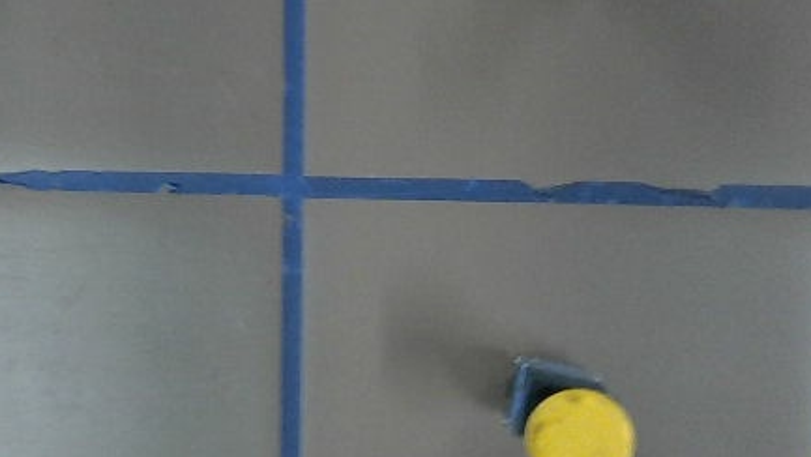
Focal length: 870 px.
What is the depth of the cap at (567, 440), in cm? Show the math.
Real span ≈ 3.9 cm
Endpoints: (525, 440), (634, 440)
Span in pixels = 634 − 525 = 109 px
Distance from the camera = focal length × real span / span in pixels = 870 × 3.9 / 109 = 31.1 cm
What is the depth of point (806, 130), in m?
0.372
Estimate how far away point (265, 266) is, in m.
0.409
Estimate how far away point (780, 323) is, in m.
0.380
